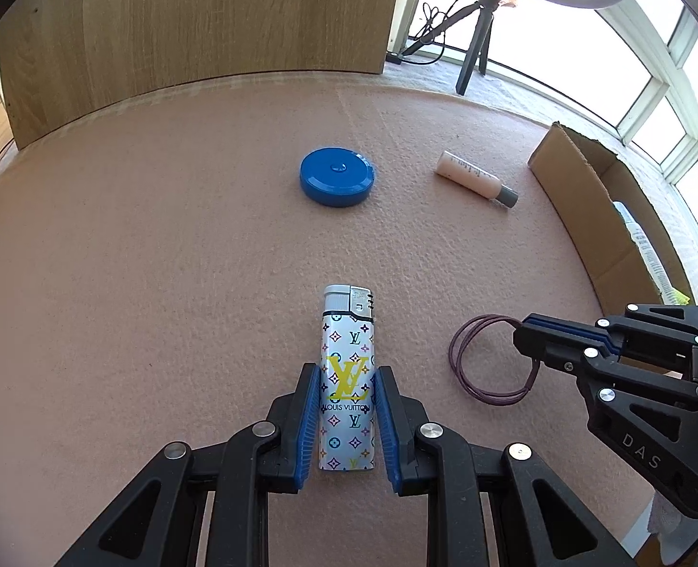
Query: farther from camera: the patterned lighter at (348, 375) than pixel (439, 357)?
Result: No
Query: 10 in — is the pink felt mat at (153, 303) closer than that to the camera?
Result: Yes
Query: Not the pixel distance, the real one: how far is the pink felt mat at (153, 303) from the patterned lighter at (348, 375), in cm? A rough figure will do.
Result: Roughly 11 cm in a straight line.
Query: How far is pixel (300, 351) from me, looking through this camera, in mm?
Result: The camera is 140 mm from pixel (300, 351).
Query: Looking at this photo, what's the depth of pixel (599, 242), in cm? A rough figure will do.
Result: Around 19 cm.
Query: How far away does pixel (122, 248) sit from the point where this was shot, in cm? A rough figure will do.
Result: Its depth is about 15 cm.
